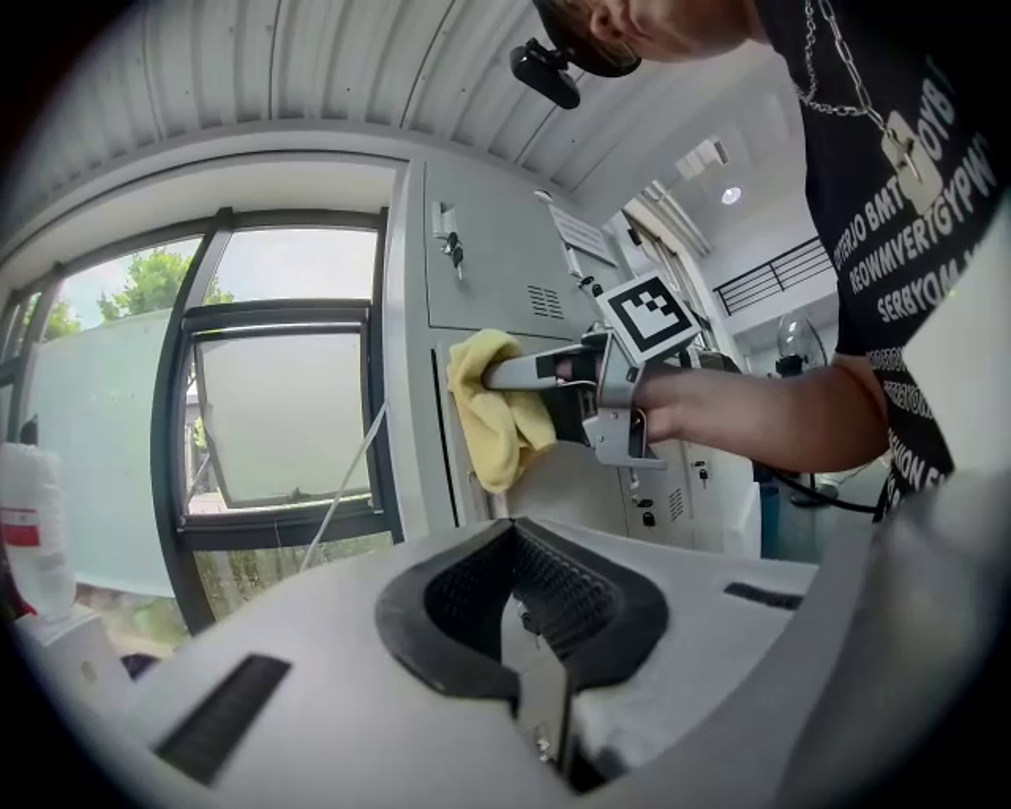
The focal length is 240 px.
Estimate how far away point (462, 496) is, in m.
0.236
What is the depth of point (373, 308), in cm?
94.8
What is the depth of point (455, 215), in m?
0.358
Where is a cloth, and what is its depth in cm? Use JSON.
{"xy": [498, 410], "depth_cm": 23.0}
